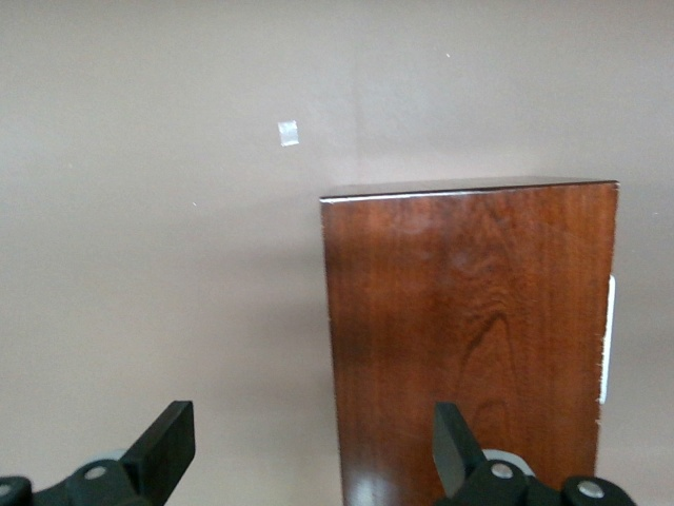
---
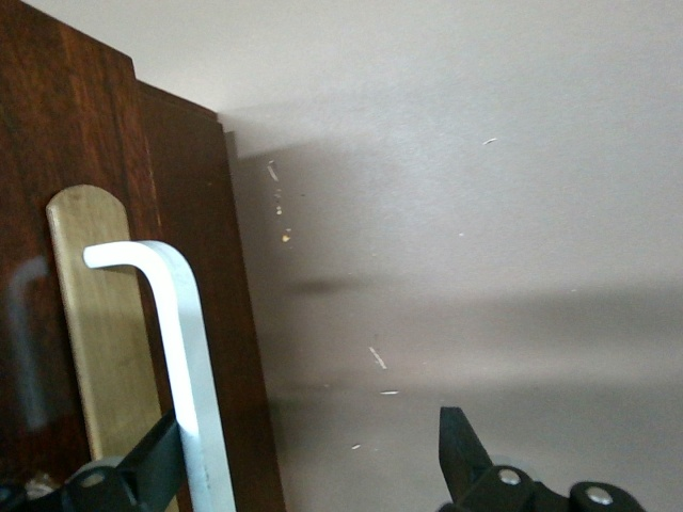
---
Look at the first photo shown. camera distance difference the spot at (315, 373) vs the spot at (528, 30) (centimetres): 11.4
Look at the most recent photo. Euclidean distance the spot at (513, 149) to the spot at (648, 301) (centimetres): 10.8
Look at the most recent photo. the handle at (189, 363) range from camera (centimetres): 13.1
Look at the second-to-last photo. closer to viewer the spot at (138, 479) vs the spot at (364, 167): spot at (138, 479)
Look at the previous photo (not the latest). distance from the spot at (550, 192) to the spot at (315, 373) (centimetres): 42.1
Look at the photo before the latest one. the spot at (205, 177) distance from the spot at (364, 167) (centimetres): 22.1
